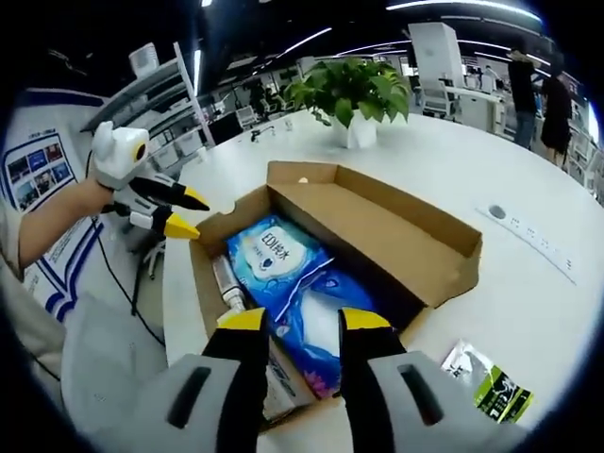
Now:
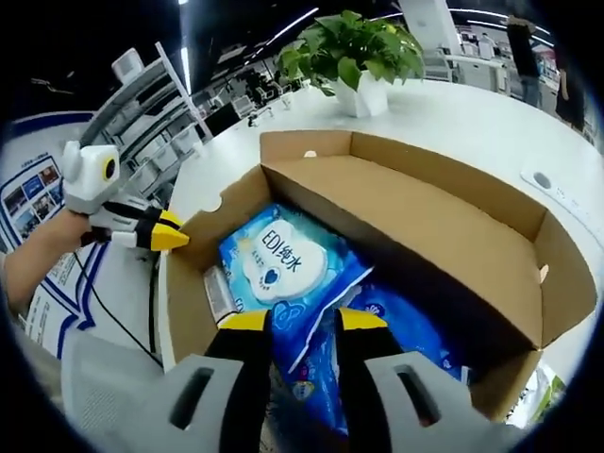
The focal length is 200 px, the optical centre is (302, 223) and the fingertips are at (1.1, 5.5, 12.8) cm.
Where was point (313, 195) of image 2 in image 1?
[302, 212]
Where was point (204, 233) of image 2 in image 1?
[217, 230]
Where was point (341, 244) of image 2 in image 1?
[316, 244]
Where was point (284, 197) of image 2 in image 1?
[280, 210]
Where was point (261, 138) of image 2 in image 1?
[269, 165]
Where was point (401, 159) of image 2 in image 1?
[372, 190]
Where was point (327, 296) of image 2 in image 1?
[303, 274]
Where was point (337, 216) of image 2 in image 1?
[316, 227]
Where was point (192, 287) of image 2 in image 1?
[203, 268]
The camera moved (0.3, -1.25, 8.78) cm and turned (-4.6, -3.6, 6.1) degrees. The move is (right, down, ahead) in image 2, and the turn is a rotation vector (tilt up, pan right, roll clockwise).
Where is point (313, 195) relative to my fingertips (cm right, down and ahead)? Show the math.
In image 1: (302, 212)
Lens distortion: small
Without the rotation = (302, 212) rotated by (4.6, 3.6, -6.1) degrees = (313, 195)
Disparity in x = 313 − 313 = 0 px, too small to triangulate
Depth ≈ 15.4 cm
Right of the camera = (x − centre x) × depth / focal length = (313 − 302) × 15.4 / 200 = 0.8 cm
Down from the camera = (y − centre y) × depth / focal length = (195 − 223) × 15.4 / 200 = -2.2 cm
From the fingertips = (right, down, depth) − fingertips = (0.8, -2.2, 15.4) − (1.1, 5.5, 12.8) = (-0.3, -7.7, 2.6) cm
Between the fingers? no
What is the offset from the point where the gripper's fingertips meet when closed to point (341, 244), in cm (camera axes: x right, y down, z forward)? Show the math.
In image 1: (316, 244)
Lens distortion: small
Without the rotation = (316, 244) rotated by (4.6, 3.6, -6.1) degrees = (330, 226)
Disparity in y = 226 − 244 = -18 px
Pixels from centre = 226 − 223 = 3 px
Depth = (focal length × move down − pixels from centre × move ahead) / disparity = (200 × (-1.25) − 3 × 8.78) / (-18) = (-250 − 26.34) / (-18) = -276.34 / (-18) = 15.4 cm
Right of the camera = (x − centre x) × depth / focal length = (341 − 302) × 15.4 / 200 = 3.0 cm
Down from the camera = (y − centre y) × depth / focal length = (244 − 223) × 15.4 / 200 = 1.6 cm
From the fingertips = (right, down, depth) − fingertips = (3.0, 1.6, 15.4) − (1.1, 5.5, 12.8) = (1.9, -3.9, 2.6) cm
Between the fingers? no
